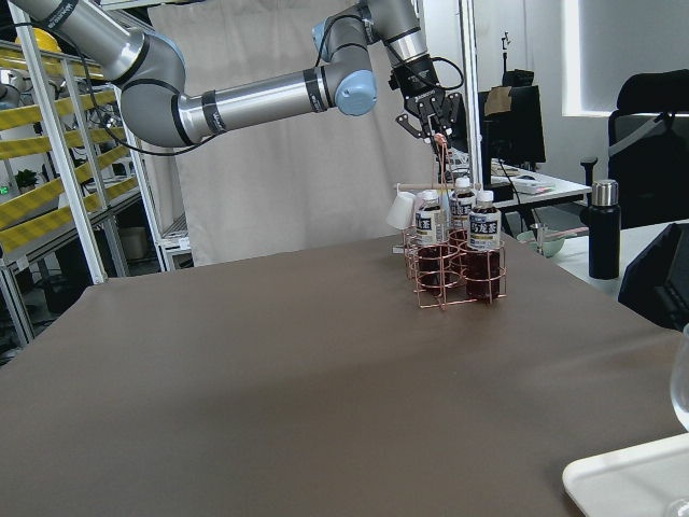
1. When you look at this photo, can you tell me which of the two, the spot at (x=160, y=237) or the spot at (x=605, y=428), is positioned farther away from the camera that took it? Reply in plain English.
For the spot at (x=160, y=237) versus the spot at (x=605, y=428), the deeper object is the spot at (x=160, y=237).
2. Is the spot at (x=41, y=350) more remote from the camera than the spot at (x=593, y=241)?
no
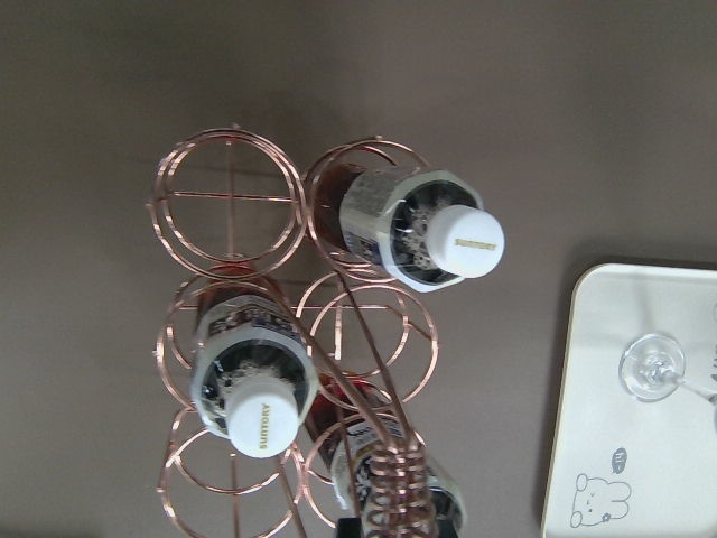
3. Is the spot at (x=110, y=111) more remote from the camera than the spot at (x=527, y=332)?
no
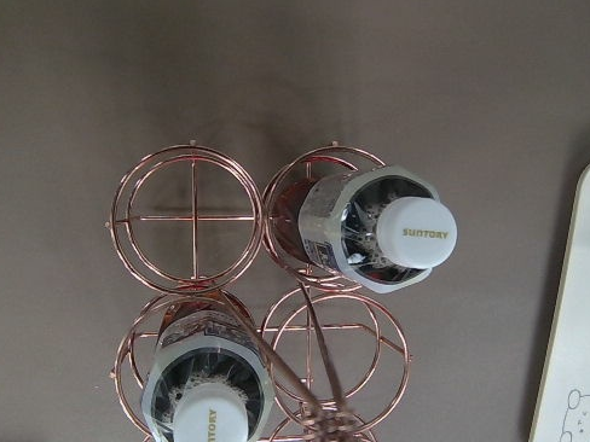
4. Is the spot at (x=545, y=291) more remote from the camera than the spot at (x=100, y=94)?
yes
